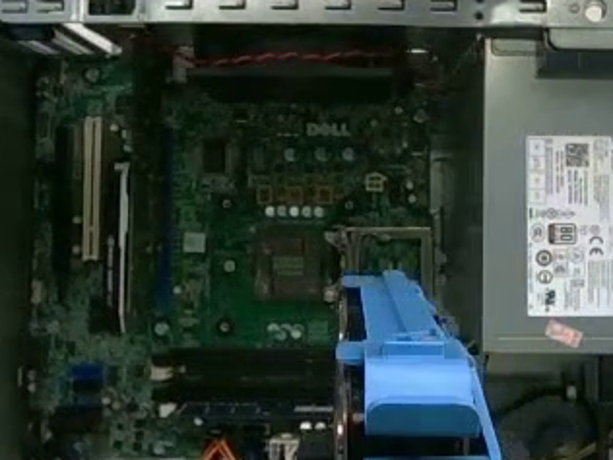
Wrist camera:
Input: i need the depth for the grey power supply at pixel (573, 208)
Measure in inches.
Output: 12.8 in
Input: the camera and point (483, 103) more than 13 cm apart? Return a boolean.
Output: true
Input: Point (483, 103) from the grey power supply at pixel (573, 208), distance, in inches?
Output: 2.3 in
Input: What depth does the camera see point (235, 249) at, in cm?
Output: 47.6 cm
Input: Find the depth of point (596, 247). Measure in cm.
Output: 32.5 cm
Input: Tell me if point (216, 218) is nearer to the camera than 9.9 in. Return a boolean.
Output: false
